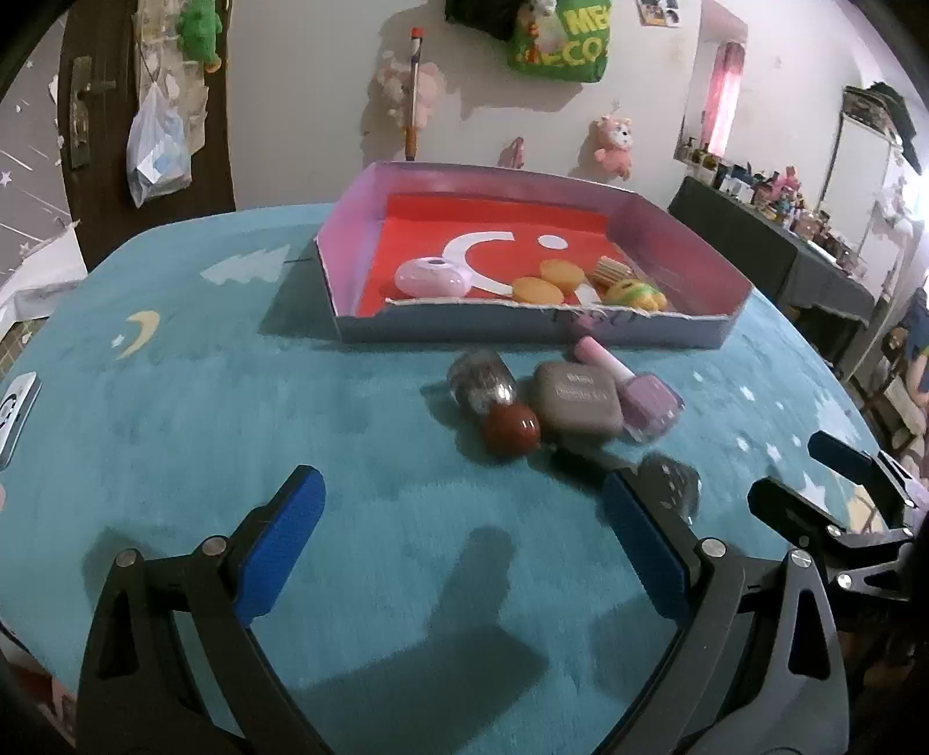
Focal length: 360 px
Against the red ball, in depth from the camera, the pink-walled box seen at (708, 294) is farther.
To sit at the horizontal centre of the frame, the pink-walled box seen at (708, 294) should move left.
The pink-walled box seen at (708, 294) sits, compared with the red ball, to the right in the photo.
